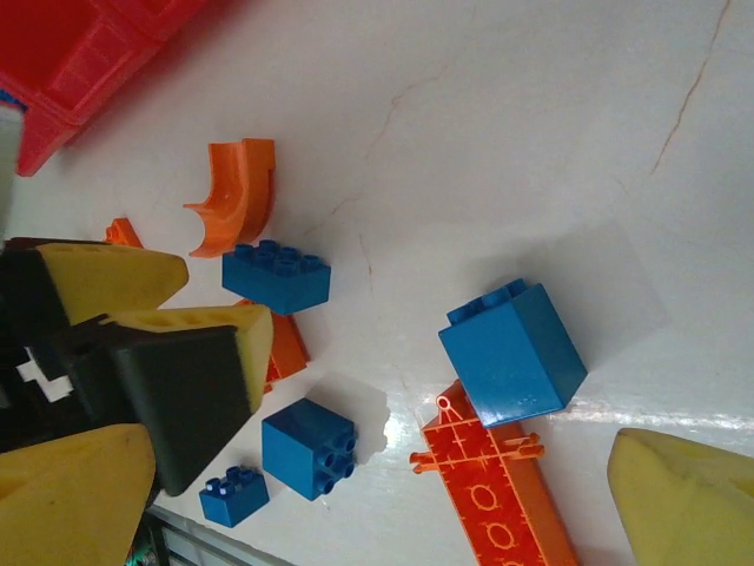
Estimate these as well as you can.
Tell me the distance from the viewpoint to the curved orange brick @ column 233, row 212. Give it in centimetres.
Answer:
approximately 25.8 cm
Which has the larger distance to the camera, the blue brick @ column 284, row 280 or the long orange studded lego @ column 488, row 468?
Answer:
the blue brick
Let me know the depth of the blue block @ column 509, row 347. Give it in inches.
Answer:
approximately 6.0 in
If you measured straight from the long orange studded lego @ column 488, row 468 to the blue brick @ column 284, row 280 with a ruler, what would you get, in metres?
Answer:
approximately 0.118 m
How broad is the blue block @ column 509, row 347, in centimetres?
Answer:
approximately 4.2 cm
